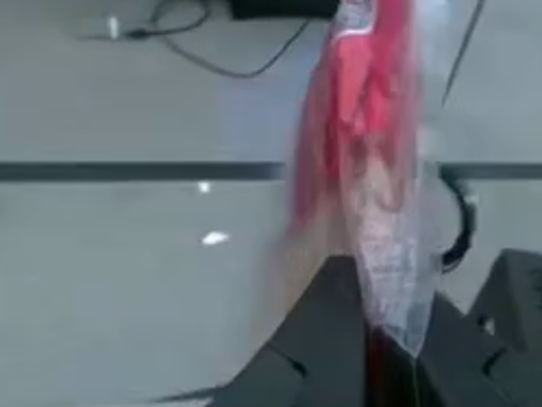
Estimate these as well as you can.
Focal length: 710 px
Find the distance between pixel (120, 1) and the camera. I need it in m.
It's 2.361 metres away.

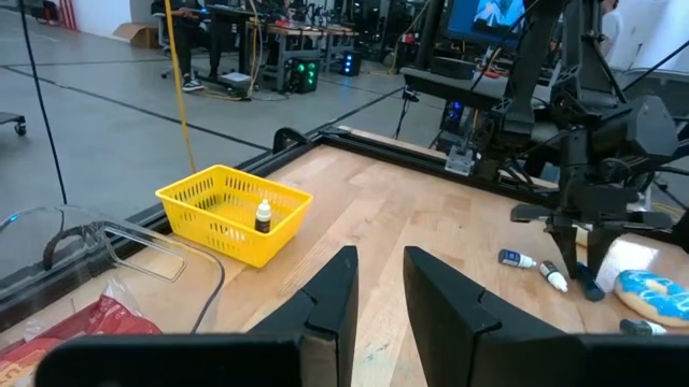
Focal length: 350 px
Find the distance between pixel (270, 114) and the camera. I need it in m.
It's 3.702 metres away.

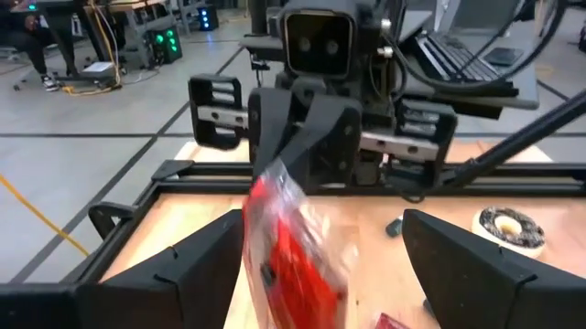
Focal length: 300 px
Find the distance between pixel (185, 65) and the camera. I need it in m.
It's 3.995 metres away.

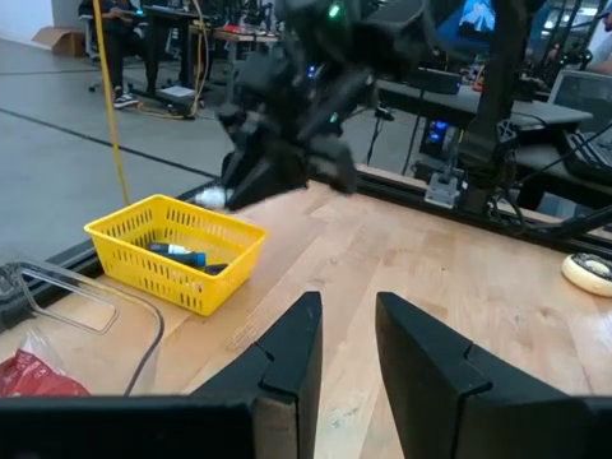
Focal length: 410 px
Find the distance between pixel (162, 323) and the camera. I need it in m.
It's 0.370 metres away.

